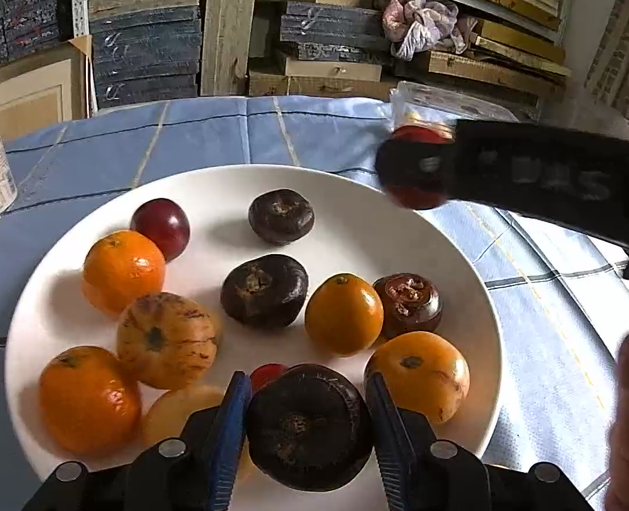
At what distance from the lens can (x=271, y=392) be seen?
0.10m

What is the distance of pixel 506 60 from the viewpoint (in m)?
1.10

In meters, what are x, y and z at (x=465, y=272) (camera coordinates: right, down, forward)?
(0.089, 0.009, 0.197)

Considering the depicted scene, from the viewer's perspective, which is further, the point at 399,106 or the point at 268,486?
the point at 399,106

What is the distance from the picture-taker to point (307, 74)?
1.14 metres

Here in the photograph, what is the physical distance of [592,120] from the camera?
108.7 cm

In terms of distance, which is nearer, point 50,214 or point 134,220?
point 134,220

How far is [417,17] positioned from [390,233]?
1171 mm

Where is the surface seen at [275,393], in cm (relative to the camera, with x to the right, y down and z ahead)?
(-1.2, 4.2, 10.3)

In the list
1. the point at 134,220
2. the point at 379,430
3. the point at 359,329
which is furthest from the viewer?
the point at 134,220

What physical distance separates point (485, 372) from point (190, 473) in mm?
135

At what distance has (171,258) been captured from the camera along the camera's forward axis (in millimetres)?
212

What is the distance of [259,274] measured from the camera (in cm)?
18.6

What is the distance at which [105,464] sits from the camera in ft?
0.35

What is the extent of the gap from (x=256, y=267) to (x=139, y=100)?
1.22m

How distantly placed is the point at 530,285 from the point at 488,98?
130.2cm

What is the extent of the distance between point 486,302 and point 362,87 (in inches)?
48.12

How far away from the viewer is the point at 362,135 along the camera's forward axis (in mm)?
428

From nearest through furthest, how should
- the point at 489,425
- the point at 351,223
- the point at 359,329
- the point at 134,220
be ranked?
1. the point at 489,425
2. the point at 359,329
3. the point at 134,220
4. the point at 351,223

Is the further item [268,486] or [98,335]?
[98,335]

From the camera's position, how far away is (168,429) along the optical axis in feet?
0.35

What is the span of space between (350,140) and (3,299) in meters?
0.39

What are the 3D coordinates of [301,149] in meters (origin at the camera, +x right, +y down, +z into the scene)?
(-0.014, -0.116, 0.379)
